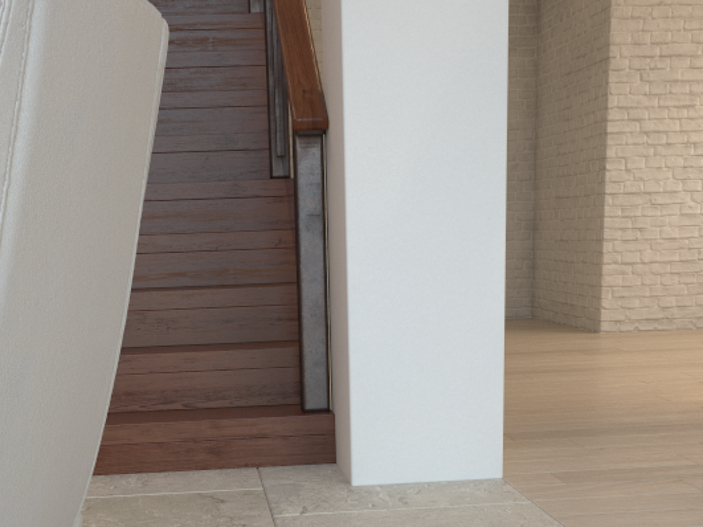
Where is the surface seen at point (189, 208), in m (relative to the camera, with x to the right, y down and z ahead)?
(-0.62, -0.20, 4.56)

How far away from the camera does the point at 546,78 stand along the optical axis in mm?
9128

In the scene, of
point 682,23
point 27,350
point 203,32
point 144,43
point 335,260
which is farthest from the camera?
point 682,23

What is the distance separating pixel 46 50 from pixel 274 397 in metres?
2.86

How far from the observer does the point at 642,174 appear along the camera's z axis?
7874 millimetres

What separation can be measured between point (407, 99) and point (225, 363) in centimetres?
108

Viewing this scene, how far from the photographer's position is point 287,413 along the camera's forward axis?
3678mm

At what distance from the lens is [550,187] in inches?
354

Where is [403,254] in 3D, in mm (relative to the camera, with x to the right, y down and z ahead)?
(142, -18, 3311)

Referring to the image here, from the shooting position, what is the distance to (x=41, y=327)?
115 cm

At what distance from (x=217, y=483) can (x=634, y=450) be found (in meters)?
1.36

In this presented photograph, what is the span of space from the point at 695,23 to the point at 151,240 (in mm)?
4794

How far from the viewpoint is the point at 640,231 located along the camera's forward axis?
789 cm

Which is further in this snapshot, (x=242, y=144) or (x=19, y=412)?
(x=242, y=144)

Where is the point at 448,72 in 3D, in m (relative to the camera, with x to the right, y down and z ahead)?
(0.25, -0.49, 3.32)

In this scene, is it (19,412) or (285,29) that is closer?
(19,412)

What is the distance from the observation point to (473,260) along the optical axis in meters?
3.34

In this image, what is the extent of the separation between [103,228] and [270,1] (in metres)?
3.51

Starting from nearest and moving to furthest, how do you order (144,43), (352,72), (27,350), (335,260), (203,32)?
1. (27,350)
2. (144,43)
3. (352,72)
4. (335,260)
5. (203,32)

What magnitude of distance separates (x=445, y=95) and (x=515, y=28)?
6214 mm

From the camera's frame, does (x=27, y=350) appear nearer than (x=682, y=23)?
Yes

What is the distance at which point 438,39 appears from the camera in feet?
10.9

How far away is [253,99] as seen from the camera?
5.09 metres
